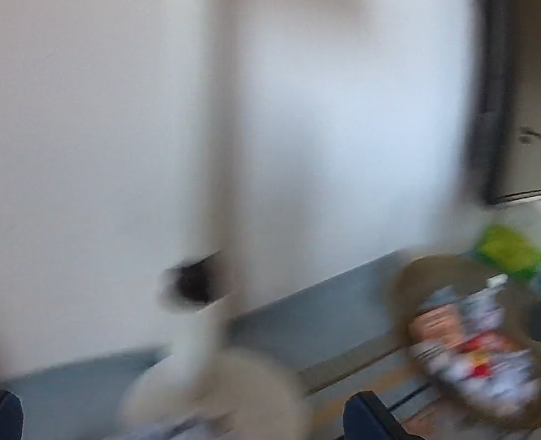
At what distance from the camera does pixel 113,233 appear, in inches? It's roughly 11.3 inches from the lens.
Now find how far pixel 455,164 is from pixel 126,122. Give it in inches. ~18.2 inches
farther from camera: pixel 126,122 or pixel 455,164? Pixel 455,164, it's more distant.
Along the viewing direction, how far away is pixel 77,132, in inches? Its depth is about 9.6 inches.
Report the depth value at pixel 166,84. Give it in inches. Depth: 10.7 inches.
